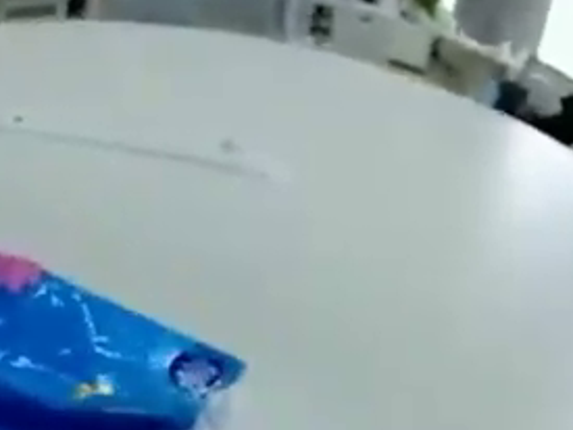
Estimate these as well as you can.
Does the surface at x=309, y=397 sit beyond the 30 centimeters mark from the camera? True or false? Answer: false
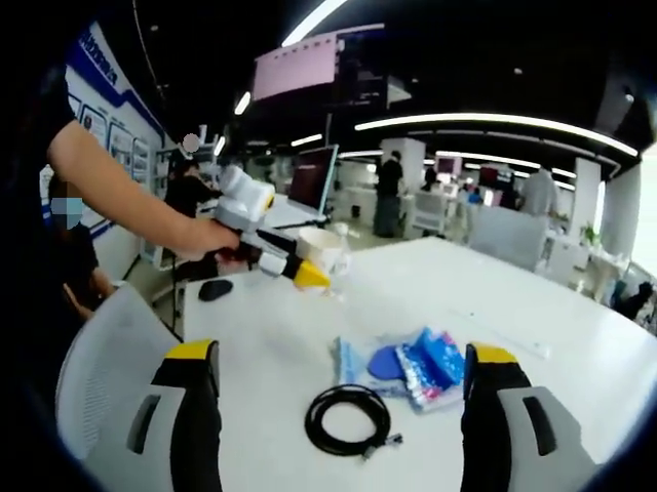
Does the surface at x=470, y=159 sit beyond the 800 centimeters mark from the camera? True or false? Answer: false
